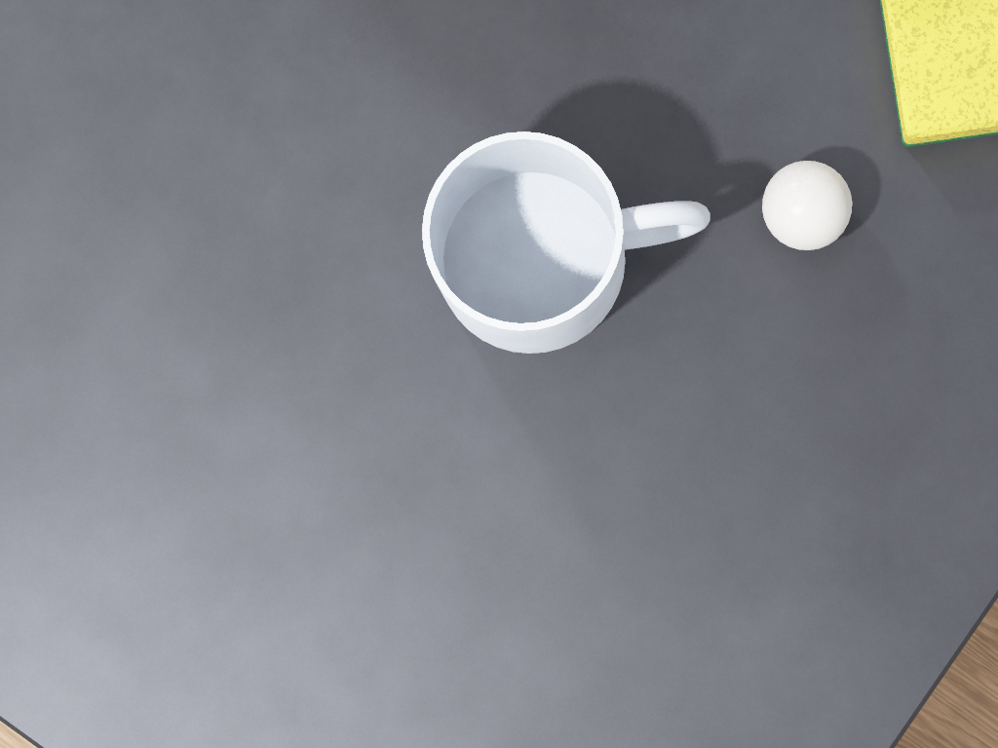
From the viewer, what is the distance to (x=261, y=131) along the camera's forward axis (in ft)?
4.137

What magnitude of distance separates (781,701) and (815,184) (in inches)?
8.64

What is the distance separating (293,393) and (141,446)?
0.229 feet

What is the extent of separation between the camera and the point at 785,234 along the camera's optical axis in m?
1.216

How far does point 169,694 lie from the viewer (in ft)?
4.060

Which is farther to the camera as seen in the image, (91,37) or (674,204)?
(91,37)

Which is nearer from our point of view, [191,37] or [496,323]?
[496,323]

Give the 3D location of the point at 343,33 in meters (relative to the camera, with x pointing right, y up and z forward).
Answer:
(-0.068, 0.149, 1.264)

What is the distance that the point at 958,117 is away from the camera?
1.221 meters

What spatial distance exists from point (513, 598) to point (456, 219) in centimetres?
16.5

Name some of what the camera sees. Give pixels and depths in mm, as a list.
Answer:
- ball [807, 205]: 1207 mm

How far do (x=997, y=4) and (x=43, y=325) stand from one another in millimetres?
433

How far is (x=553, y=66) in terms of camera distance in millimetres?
1257

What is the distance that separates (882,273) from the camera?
1.240 metres

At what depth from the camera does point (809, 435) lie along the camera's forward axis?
123.4 centimetres

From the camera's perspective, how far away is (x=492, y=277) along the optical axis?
1245mm

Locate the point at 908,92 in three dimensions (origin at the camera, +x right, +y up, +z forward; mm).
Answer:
(174, 120, 1223)
